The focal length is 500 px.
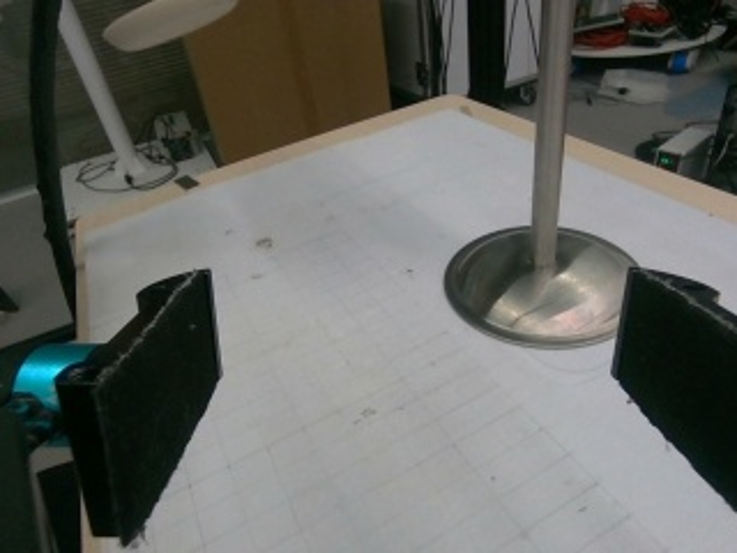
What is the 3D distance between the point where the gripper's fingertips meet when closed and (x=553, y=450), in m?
0.203

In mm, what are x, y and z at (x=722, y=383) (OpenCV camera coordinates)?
(49, 15, 70)

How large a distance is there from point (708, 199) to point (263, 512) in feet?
1.470

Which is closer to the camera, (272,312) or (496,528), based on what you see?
(496,528)

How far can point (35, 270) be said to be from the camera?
194.9cm

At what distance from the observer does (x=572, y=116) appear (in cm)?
240.2

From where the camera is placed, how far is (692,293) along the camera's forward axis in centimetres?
7.6

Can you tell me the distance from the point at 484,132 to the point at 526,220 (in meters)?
0.213

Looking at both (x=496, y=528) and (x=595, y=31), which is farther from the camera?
(x=595, y=31)

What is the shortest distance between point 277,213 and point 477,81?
1029mm

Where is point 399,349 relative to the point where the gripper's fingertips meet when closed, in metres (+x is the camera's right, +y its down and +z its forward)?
(0.014, 0.044, 0.237)

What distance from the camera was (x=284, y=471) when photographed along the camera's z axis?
28.5 cm

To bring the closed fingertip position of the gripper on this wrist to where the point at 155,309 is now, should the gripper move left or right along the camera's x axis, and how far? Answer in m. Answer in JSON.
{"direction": "left", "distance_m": 0.042}

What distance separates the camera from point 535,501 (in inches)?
9.85

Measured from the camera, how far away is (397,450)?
0.285 m

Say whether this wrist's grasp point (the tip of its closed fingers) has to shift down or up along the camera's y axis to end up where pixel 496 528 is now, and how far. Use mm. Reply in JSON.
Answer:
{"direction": "down", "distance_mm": 116}

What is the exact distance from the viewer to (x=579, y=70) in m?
2.843

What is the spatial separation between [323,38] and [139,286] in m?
1.539

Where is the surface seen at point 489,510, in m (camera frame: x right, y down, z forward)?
(0.060, 0.117, 0.250)

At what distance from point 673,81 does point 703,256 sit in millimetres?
2708

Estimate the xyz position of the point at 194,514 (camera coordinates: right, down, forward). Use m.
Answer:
(-0.095, 0.130, 0.271)

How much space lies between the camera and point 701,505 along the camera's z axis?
0.237m

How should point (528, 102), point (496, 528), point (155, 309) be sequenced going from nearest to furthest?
point (155, 309)
point (496, 528)
point (528, 102)

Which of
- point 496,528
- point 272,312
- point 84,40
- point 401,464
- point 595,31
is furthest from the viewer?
point 595,31

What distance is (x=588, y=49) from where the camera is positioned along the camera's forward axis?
8.711 ft

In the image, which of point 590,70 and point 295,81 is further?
point 590,70

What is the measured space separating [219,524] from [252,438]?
0.173 feet
